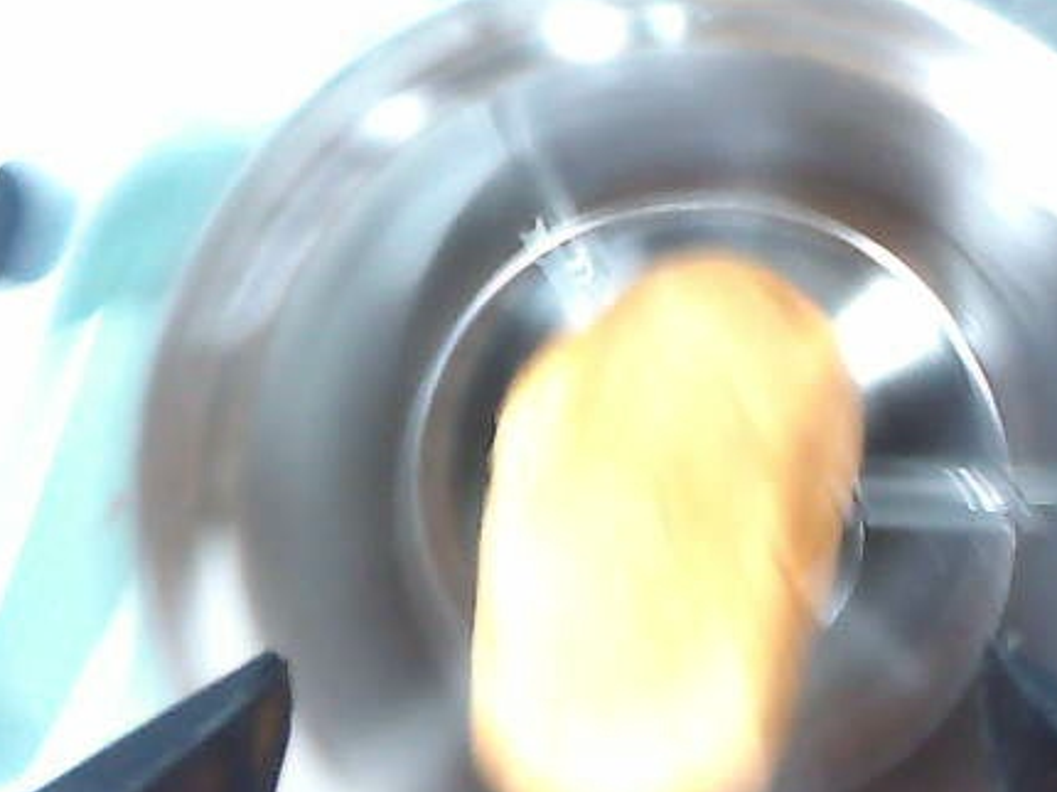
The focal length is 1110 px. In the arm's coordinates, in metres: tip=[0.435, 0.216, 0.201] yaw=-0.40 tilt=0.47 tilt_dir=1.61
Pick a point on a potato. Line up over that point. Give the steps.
Potato: pixel (664, 547)
Going straight down, the gripper lands at: (685, 644)
Error right in the picture ≈ -0.003 m
Error up in the picture ≈ 0.014 m
Picture right, in the arm's axes = (cos(yaw), sin(yaw)) = (cos(-0.40), sin(-0.40)) = (0.921, -0.389)
Picture up, in the arm's axes = (-sin(yaw), cos(yaw)) = (0.389, 0.921)
Move = error right × picture right + error up × picture up = -0.003 × (0.921, -0.389) + 0.014 × (0.389, 0.921) = (0.003, 0.014) m
New position = tip + move = (0.435, 0.216) + (0.003, 0.014) = (0.438, 0.230) m
Length of the move = √(0.003² + 0.014²) = 0.014 m
Already lined up (within 0.02 m)? 0.014 < 0.02, so yes
